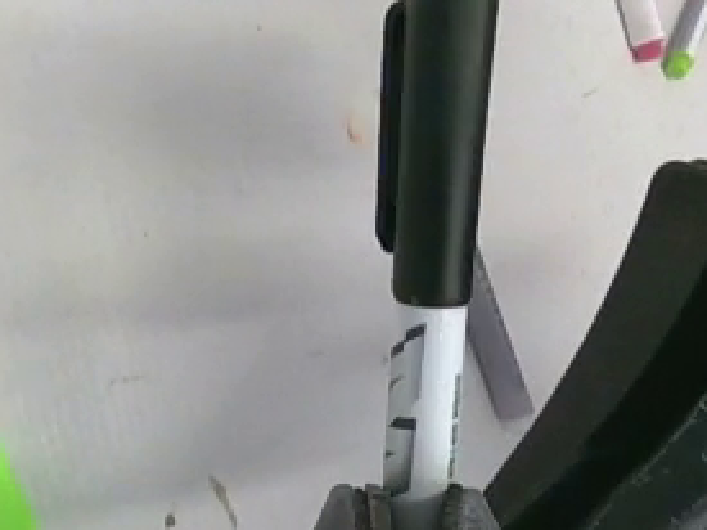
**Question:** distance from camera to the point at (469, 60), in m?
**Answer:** 0.127 meters

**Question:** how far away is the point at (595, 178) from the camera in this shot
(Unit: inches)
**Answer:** 15.5 inches

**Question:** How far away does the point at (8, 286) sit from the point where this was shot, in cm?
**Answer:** 23.2 centimeters

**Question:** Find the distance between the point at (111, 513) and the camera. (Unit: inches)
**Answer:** 9.3 inches

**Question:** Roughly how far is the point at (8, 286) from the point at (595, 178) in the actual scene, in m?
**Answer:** 0.238 meters

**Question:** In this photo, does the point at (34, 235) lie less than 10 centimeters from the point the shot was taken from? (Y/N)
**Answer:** N

